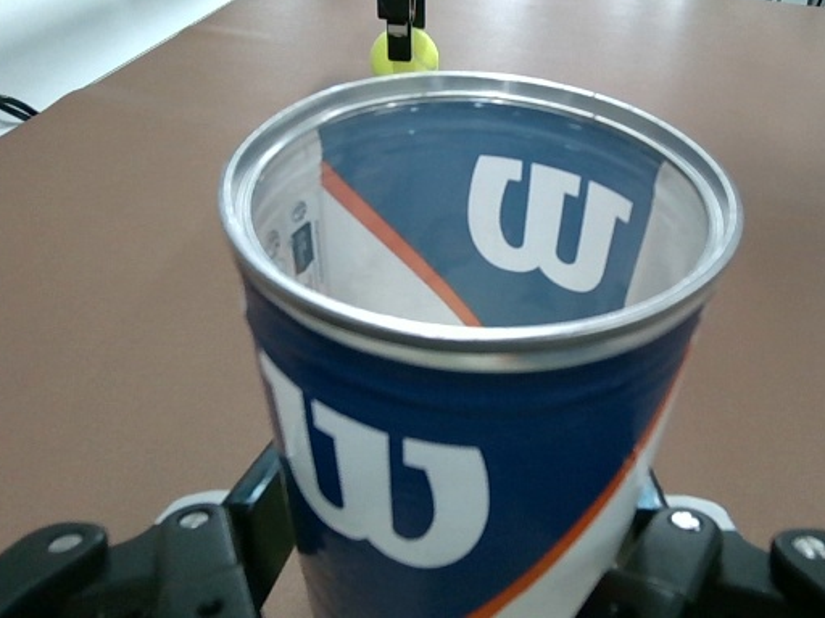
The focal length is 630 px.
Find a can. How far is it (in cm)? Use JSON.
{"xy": [482, 256], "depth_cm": 14.7}
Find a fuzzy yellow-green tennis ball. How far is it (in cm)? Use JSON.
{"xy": [424, 50], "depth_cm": 59.1}
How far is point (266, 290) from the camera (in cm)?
8.6
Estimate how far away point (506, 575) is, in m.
0.102
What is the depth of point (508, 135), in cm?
13.7
